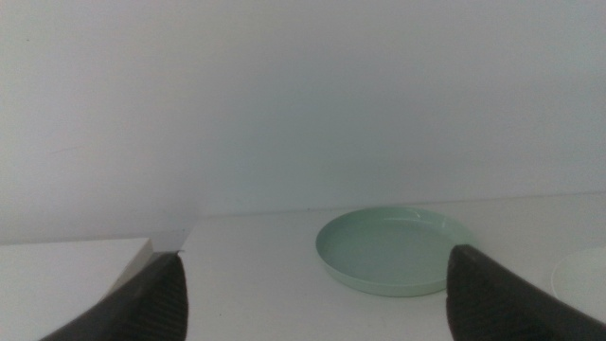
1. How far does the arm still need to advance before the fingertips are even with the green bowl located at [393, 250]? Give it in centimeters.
about 34.1cm
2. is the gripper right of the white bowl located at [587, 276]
no
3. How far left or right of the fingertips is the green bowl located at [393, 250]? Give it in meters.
right by 0.104m
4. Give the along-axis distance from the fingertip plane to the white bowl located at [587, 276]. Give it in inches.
about 10.2in
